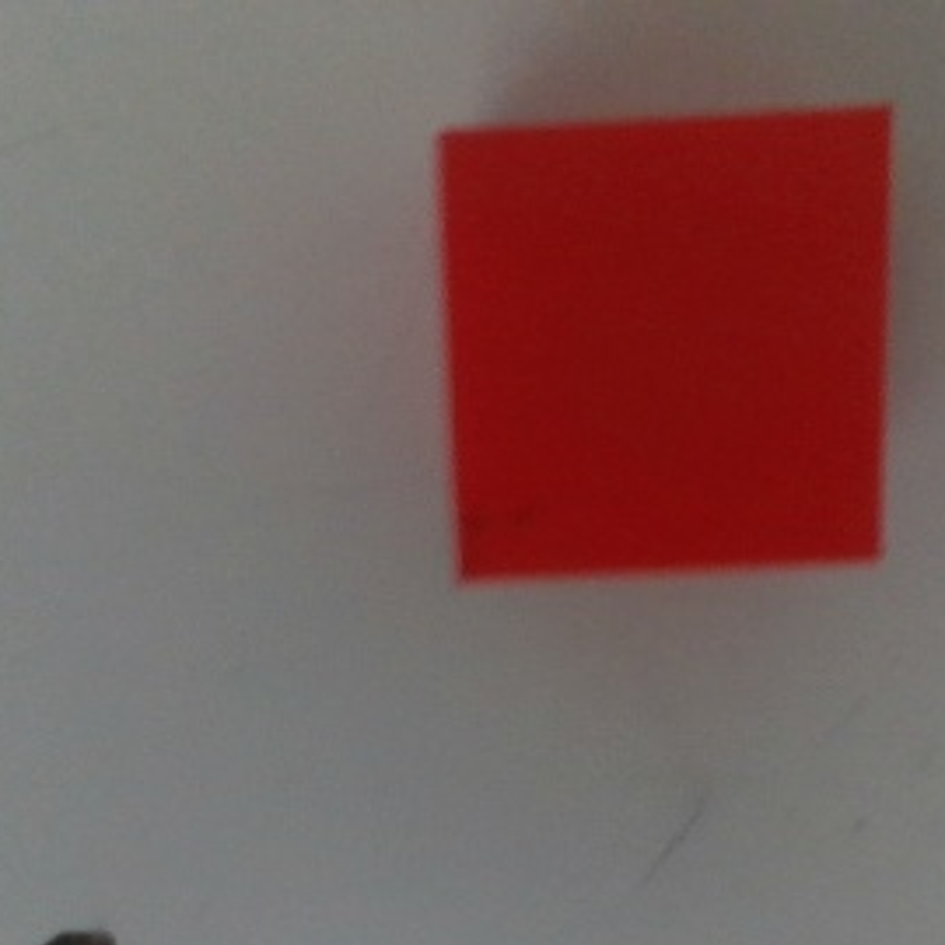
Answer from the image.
(1) Looking at the picture, what's the actual width of the red cube?
Solution: 1.9 in
(2) How far is the red cube from me, looking through this camera?
Solution: 6.8 in
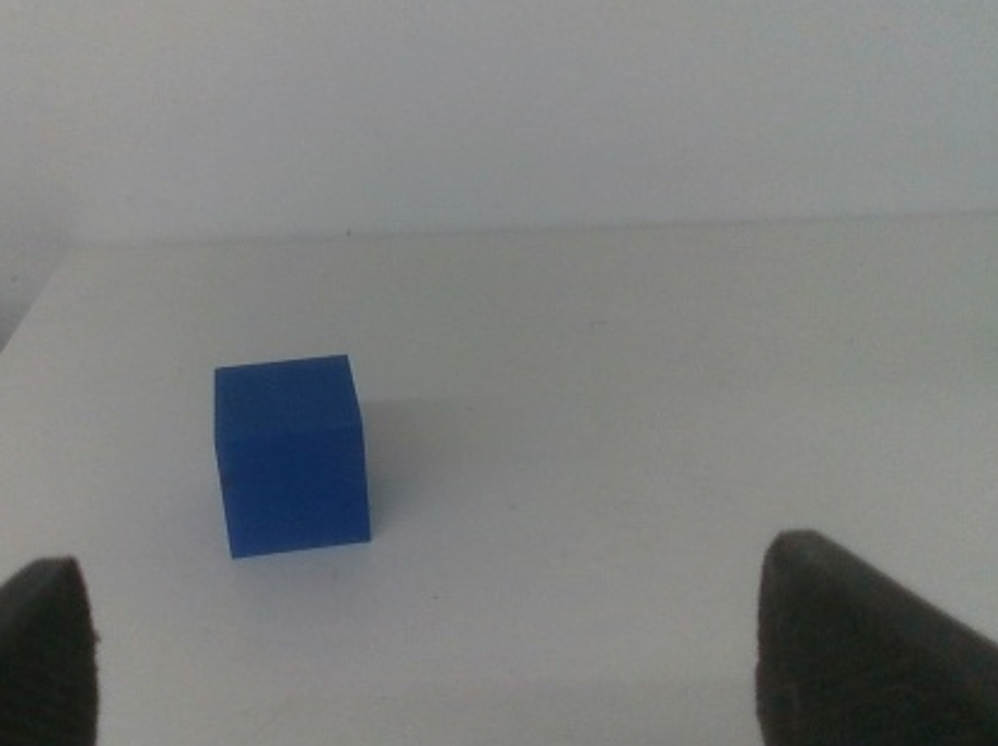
(3) Looking at the picture, what's the actual width of the blue cube?
Solution: 1.9 in
(4) How far is the blue cube from me, looking through this camera?
Solution: 14.2 in
